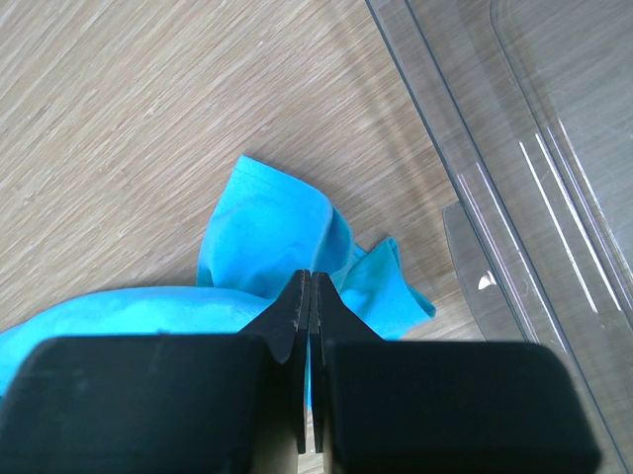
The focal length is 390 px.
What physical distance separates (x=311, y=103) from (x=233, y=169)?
2.74 inches

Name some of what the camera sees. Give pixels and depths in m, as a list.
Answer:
- cloth (267, 227): 0.261 m

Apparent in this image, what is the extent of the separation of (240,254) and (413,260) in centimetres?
11.7

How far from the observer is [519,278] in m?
0.23

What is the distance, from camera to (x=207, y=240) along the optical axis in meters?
0.28

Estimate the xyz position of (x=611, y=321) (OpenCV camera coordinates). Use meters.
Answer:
(0.170, 0.049, 0.222)

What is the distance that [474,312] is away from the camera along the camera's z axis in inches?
9.65

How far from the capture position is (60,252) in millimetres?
346

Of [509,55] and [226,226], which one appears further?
[226,226]

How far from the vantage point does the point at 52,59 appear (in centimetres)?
32.1

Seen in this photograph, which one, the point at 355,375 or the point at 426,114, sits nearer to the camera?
the point at 355,375

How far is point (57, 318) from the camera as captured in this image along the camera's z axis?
0.34 metres

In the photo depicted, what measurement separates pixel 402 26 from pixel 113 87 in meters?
0.23

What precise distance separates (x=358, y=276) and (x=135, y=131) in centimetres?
21.0

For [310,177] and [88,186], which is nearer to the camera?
[310,177]

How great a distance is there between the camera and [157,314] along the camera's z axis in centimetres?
28.1

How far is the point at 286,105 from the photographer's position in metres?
0.27

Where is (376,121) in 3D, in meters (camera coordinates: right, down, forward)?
(0.037, -0.074, 0.249)
